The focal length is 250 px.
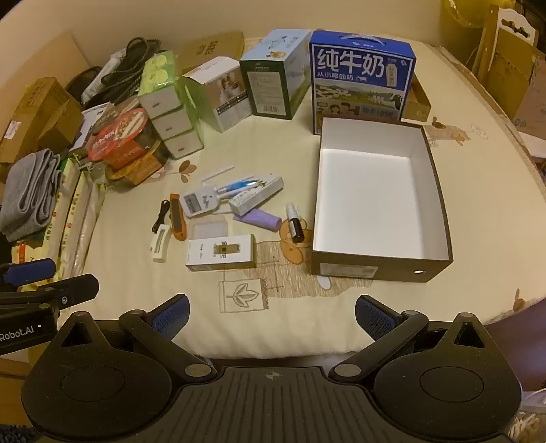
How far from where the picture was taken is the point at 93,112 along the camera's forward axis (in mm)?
733

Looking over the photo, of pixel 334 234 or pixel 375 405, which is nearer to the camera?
pixel 375 405

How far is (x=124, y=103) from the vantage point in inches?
24.70

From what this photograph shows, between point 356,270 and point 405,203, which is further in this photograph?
point 405,203

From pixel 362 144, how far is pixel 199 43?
0.999 meters

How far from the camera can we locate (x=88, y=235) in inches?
24.48

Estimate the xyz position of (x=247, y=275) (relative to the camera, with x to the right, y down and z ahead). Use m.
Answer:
(-0.049, 0.080, 0.514)

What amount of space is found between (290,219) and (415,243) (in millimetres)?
281

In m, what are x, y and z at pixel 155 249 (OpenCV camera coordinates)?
(-0.270, 0.031, 0.549)

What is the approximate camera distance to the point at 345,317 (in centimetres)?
45.1

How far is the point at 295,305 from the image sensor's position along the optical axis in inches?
18.69

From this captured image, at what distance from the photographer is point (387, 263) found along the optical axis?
389 millimetres

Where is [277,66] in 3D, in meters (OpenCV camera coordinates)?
(0.015, -0.430, 0.543)

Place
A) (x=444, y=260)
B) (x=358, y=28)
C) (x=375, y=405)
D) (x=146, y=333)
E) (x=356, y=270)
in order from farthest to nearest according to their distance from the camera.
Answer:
(x=358, y=28) → (x=356, y=270) → (x=444, y=260) → (x=146, y=333) → (x=375, y=405)

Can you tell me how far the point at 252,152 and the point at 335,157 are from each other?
22.2 cm

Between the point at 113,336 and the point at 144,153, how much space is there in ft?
2.213

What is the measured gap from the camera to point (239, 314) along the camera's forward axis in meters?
0.482

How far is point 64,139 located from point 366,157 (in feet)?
3.106

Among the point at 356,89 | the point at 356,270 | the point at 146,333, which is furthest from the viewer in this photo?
the point at 356,89

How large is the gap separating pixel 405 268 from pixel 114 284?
2.139ft

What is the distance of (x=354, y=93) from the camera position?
502mm

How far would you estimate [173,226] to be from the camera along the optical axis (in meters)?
0.575

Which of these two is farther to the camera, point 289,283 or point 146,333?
point 289,283
